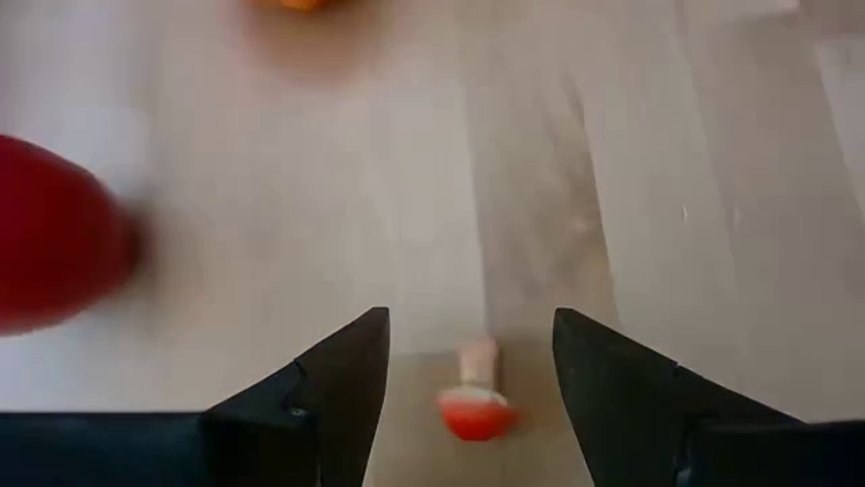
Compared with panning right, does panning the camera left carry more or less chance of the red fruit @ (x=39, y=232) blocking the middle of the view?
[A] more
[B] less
A
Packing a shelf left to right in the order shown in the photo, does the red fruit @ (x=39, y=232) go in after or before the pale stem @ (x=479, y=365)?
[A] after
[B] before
B
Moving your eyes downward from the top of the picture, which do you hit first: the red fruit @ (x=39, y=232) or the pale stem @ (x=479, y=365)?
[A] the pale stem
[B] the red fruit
B
